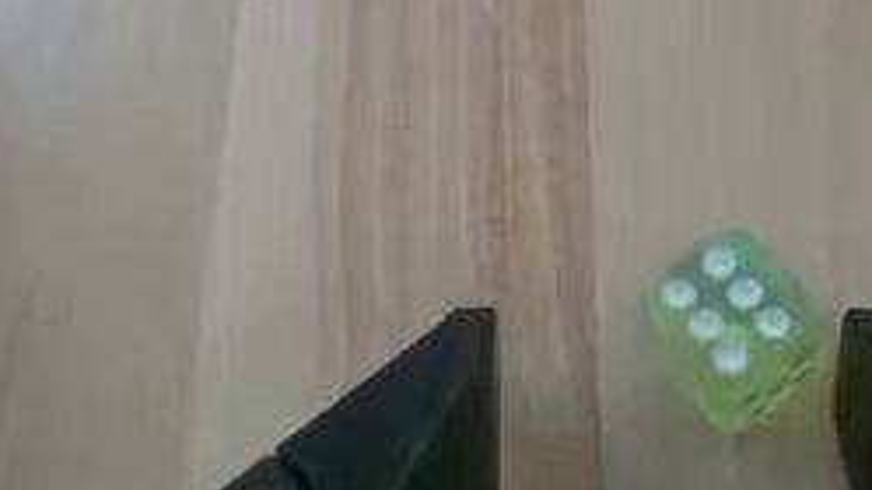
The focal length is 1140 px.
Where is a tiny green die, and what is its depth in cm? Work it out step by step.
Position in the image: (737, 330)
Edge pixels: (681, 260), (790, 401)
Apparent span = √((790 - 681)² + (401 - 260)²) = 178 px
Physical span ≈ 1.7 cm
Distance from the camera = focal length × physical span / apparent span = 1140 × 1.7 / 178 = 10.9 cm
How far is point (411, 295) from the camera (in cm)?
12.7
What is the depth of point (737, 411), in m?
0.109
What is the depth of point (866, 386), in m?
0.098
